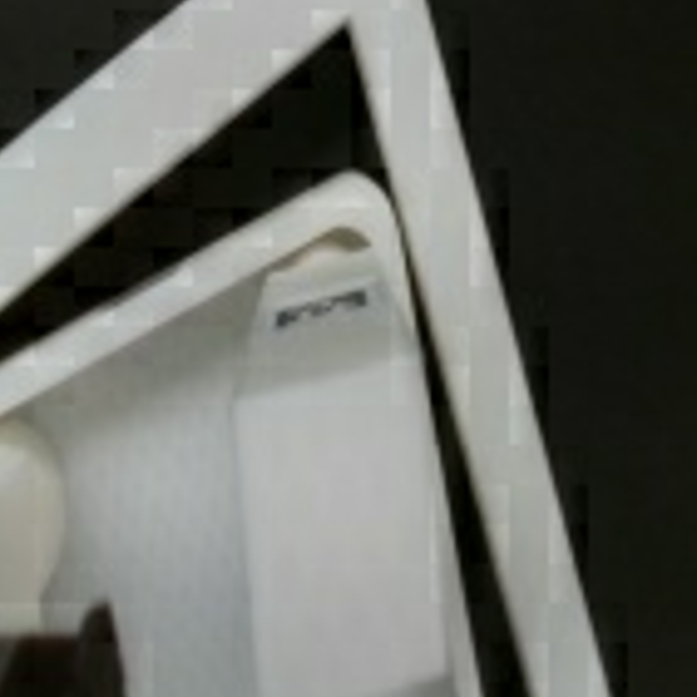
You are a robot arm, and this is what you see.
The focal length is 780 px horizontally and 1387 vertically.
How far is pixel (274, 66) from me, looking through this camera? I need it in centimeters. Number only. 21.5
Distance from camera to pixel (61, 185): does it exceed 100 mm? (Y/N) Y
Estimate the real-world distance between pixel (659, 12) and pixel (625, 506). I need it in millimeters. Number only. 93
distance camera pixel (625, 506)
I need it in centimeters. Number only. 26.1
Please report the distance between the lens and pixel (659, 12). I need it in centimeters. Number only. 24.7
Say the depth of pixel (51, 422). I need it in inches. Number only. 9.7
